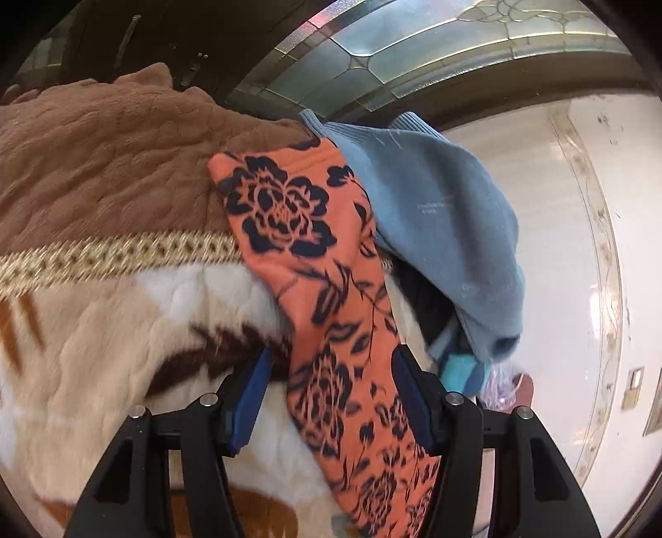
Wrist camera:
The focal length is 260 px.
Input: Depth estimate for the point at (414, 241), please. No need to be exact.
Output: about 218 mm
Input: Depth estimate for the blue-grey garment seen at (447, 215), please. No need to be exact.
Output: about 213 mm
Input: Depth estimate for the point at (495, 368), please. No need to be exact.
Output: about 517 mm
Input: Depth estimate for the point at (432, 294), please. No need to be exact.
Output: about 264 mm
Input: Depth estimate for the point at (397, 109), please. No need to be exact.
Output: about 598 mm
